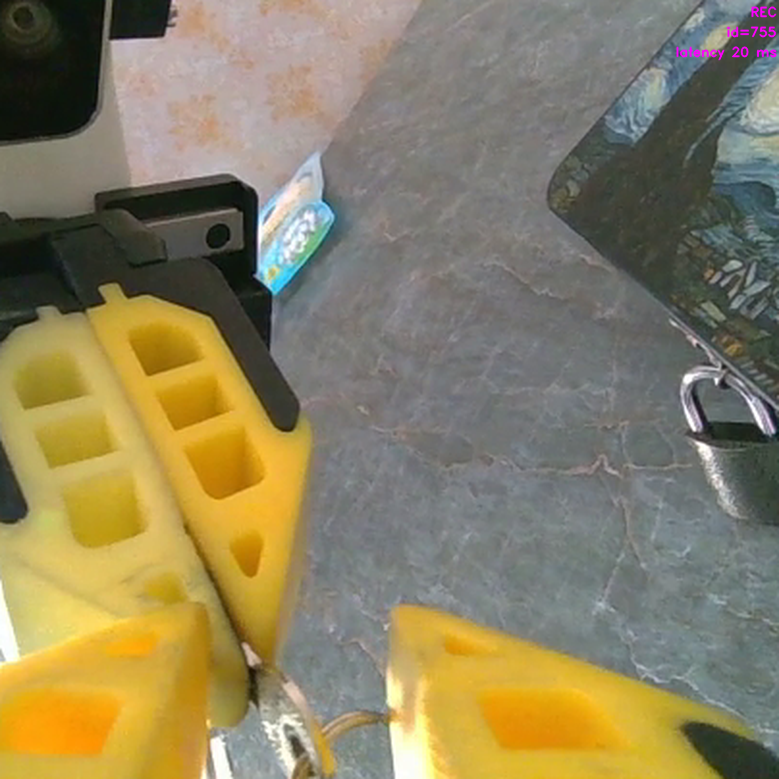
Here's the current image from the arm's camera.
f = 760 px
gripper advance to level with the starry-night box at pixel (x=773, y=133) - 128 mm
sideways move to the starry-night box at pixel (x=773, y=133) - right: 121 mm
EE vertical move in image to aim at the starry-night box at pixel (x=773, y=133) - up
